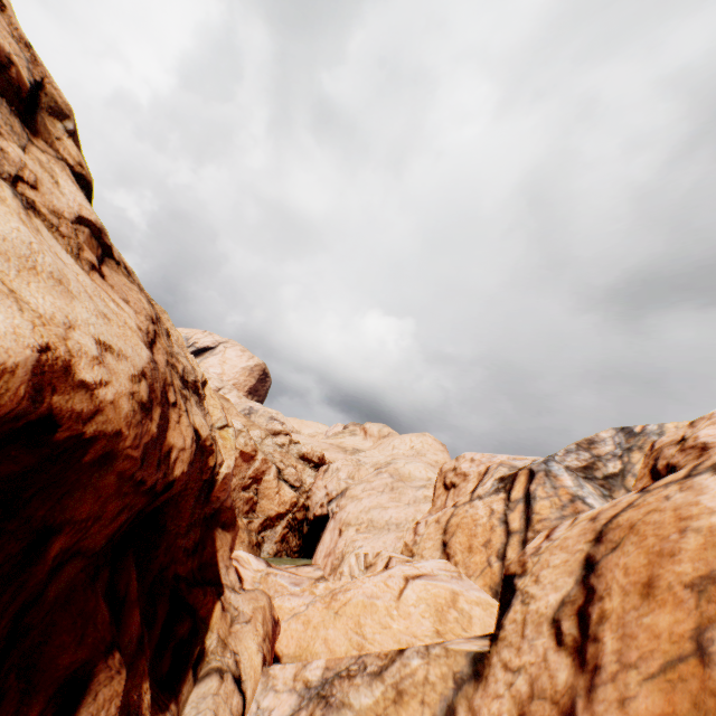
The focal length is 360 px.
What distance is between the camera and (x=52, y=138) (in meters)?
7.86

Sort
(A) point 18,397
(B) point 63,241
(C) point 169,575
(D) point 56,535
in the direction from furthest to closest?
(C) point 169,575 > (B) point 63,241 > (D) point 56,535 > (A) point 18,397

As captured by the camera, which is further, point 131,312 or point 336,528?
point 336,528

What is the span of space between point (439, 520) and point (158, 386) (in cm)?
1805

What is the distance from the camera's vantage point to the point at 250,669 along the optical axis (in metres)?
10.3

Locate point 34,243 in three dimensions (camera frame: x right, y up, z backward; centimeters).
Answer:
(-453, 160, -501)

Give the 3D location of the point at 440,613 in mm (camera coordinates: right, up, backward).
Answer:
(3226, -10030, -14047)

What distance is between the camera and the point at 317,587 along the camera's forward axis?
17.7 meters

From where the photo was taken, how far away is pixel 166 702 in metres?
7.72

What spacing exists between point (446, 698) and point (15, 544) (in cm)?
887

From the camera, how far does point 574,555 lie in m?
8.14

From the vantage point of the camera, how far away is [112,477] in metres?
5.59

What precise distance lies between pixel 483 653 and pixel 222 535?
33.0 feet

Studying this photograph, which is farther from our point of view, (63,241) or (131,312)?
(131,312)

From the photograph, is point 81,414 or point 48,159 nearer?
point 81,414

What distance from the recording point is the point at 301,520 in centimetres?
3381

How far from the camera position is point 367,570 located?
65.7 feet

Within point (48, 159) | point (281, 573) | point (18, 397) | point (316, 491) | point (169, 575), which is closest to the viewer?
point (18, 397)

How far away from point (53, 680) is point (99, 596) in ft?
4.02

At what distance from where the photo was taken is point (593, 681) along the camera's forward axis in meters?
5.52

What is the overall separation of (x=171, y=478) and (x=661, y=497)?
9.92 meters

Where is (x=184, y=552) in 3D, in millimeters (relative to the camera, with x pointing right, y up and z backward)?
(-5550, -6193, -11422)

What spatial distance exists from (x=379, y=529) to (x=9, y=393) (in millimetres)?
23122
